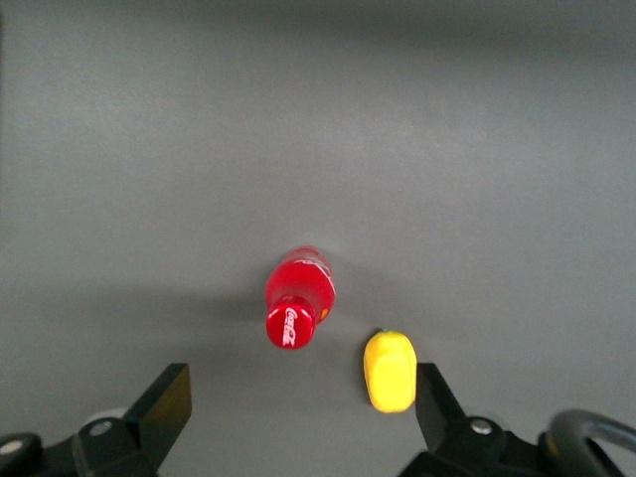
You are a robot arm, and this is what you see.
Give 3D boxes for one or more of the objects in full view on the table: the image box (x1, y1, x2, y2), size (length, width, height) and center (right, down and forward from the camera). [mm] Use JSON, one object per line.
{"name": "red coca-cola bottle", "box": [265, 246, 335, 350], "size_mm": [43, 41, 186], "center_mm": [-10, 28, 296]}

